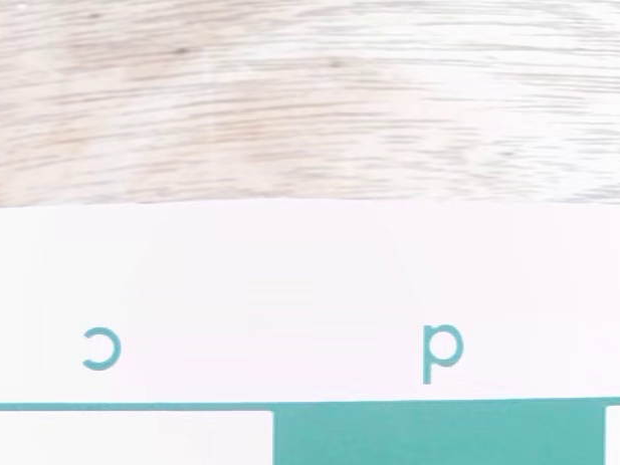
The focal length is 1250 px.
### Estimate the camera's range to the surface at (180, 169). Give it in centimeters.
The distance from the camera to the surface at (180, 169) is 14.0 centimeters.

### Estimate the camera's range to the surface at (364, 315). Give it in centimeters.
The distance from the camera to the surface at (364, 315) is 13.7 centimeters.

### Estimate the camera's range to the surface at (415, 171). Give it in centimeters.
The distance from the camera to the surface at (415, 171) is 14.1 centimeters.

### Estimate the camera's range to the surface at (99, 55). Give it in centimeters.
The distance from the camera to the surface at (99, 55) is 14.3 centimeters.

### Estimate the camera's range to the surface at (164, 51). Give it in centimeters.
The distance from the camera to the surface at (164, 51) is 14.3 centimeters.

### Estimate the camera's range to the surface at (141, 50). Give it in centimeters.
The distance from the camera to the surface at (141, 50) is 14.3 centimeters.

